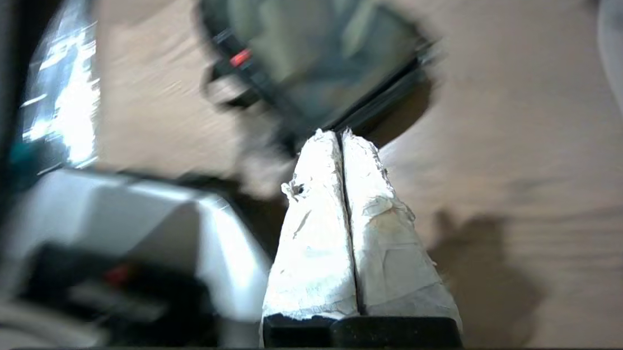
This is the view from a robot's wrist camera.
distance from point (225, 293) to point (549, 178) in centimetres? About 51.6 cm apart.
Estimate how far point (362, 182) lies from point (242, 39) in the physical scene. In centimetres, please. About 46.6 cm.
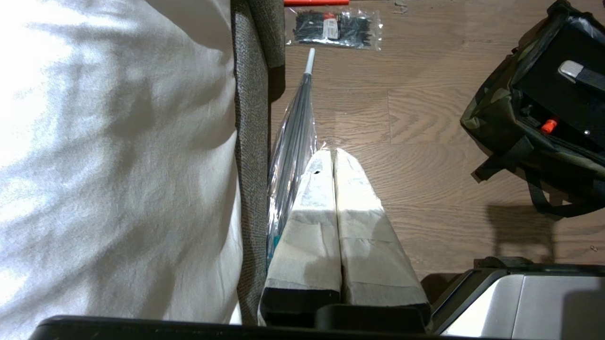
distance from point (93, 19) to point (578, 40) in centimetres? About 73.8 cm apart.
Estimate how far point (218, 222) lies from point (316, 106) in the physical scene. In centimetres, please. About 49.6 cm.
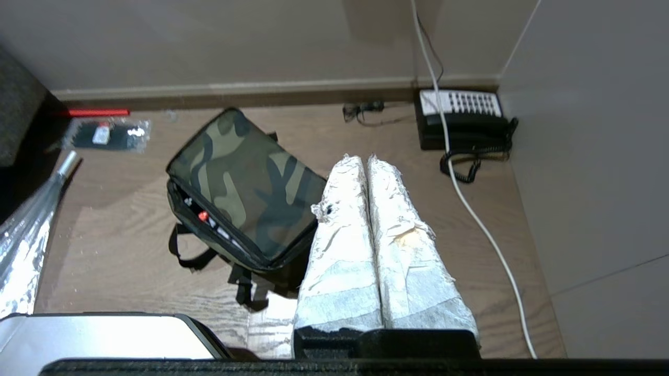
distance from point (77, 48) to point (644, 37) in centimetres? About 106.9 cm apart.
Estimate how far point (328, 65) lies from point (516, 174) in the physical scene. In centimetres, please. About 52.7 cm.
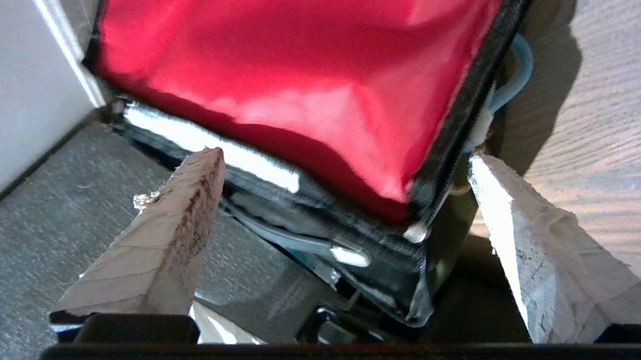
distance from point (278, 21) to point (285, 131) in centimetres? About 6.7 cm apart.
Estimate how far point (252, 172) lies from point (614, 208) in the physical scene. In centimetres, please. About 31.2 cm.
